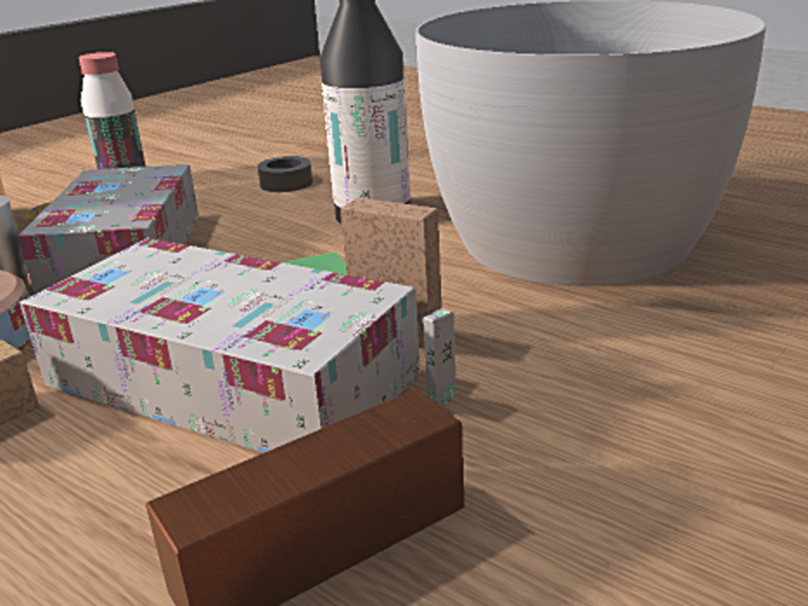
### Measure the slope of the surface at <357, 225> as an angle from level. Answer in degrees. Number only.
90

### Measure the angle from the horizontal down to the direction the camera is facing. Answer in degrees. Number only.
27

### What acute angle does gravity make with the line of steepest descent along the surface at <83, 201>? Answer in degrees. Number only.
90

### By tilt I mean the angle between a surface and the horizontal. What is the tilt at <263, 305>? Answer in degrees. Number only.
0

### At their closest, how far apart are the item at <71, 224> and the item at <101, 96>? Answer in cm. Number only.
7.3

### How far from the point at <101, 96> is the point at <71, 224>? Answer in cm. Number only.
20.6

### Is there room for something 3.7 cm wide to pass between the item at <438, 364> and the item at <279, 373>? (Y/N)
N.

